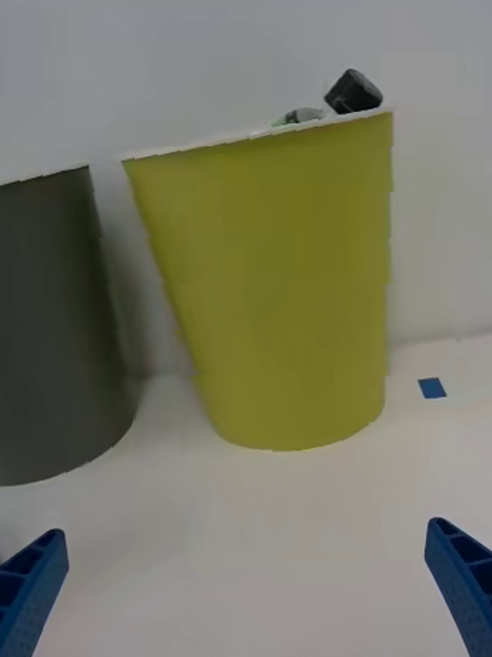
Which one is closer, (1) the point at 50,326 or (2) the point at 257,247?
(2) the point at 257,247

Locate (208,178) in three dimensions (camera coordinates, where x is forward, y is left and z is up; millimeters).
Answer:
(349, 22, 90)

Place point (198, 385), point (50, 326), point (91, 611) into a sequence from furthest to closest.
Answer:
point (198, 385) → point (50, 326) → point (91, 611)

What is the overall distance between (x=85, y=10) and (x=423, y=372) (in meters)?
0.43

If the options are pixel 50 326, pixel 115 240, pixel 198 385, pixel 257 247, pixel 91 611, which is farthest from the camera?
pixel 115 240

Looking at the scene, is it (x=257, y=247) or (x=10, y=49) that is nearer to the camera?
(x=257, y=247)

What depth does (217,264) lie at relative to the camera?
37.8 centimetres

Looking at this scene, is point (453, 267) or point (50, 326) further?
point (453, 267)

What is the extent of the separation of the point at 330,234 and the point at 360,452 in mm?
161

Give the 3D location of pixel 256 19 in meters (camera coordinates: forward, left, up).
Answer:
(0.488, -0.008, 0.256)

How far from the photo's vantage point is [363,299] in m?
0.41

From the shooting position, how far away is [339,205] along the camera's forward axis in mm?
367

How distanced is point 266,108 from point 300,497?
337mm

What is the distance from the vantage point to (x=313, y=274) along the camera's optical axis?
0.38 metres

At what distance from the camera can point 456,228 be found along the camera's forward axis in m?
0.54

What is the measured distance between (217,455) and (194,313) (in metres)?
0.12

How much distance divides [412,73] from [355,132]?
191 millimetres

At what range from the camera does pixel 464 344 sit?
22.05 inches

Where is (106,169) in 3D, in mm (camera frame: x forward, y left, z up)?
(533, 128, 146)

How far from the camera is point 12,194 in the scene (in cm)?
37.9

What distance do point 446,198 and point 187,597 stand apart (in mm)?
418

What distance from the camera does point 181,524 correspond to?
0.37 m

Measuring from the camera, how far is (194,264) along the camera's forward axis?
1.268ft
